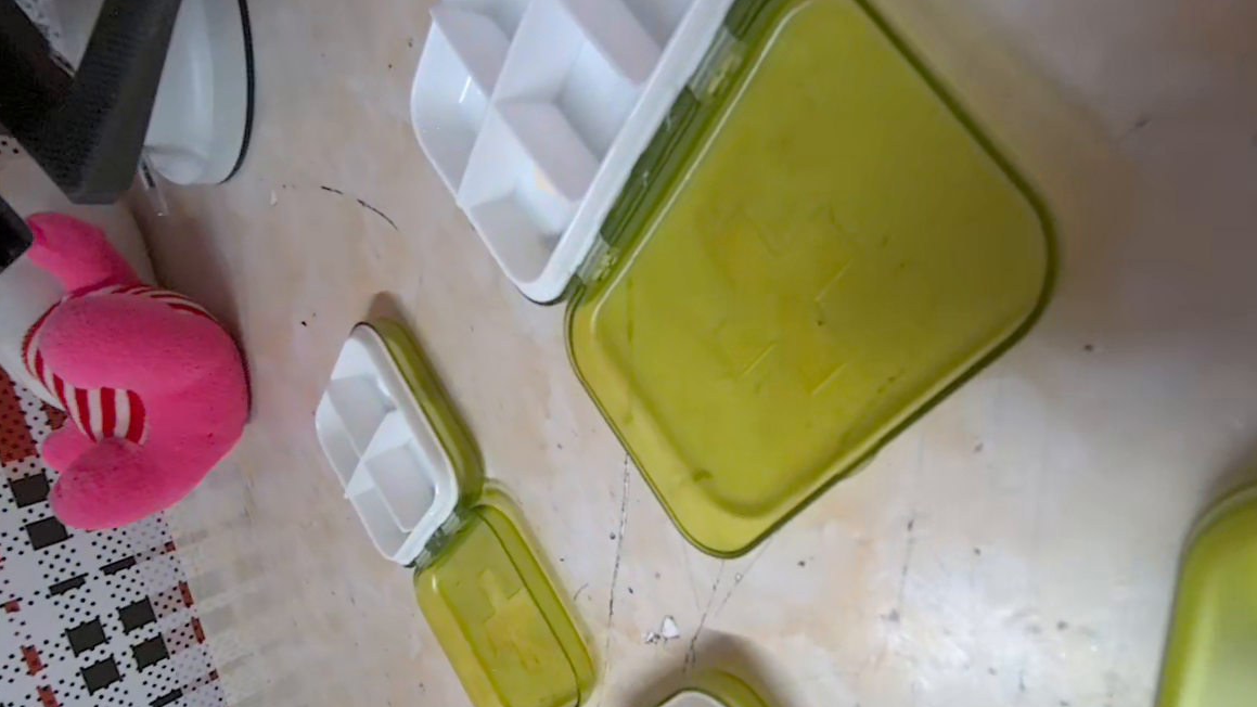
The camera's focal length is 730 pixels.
(1) If you had to point to where the green lid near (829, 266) isn't, would you point right or left of centre?
[A] right [B] left
Solution: [B]
(2) First claim: the green lid is nearer the camera than the pink plush. Second claim: the pink plush is nearer the camera than the green lid. Which is false, the second claim or the first claim?
[A] the first claim [B] the second claim
Solution: [B]
(3) To tow the pink plush closer to the centre of the photo, which side of it should the rope be tied to, left or right?
[A] right [B] left
Solution: [A]
(4) From the camera's view, is the claim 'the green lid is not left of the pink plush' mistaken?
[A] no [B] yes
Solution: [A]
(5) Using a depth slice that isolates whichever of the pink plush and the green lid is nearer, would the slice contain the green lid?
[A] yes [B] no
Solution: [A]
